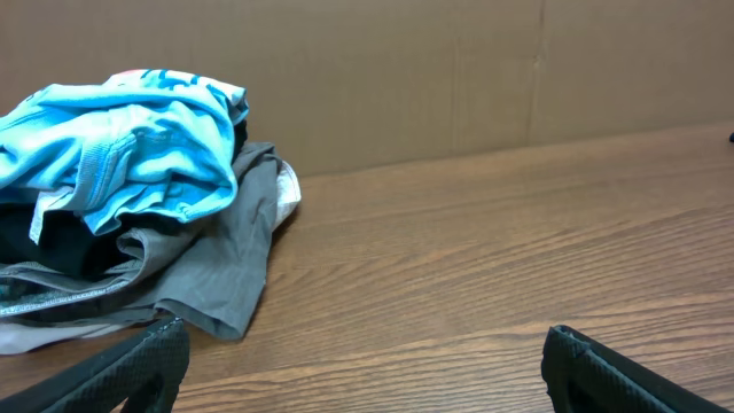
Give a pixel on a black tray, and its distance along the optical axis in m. I can't find the black tray in this picture.
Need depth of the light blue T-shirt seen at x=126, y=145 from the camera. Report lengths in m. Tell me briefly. 0.27 meters.
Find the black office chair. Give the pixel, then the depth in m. This image doesn't seem to have a black office chair in it.
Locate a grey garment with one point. x=224, y=270
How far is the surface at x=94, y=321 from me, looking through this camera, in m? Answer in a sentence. The camera is 0.31 meters from the surface at x=94, y=321.
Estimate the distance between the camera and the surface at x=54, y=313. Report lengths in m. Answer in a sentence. That's 0.30 meters.
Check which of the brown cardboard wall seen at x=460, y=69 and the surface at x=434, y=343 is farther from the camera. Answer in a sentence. It would be the brown cardboard wall seen at x=460, y=69.
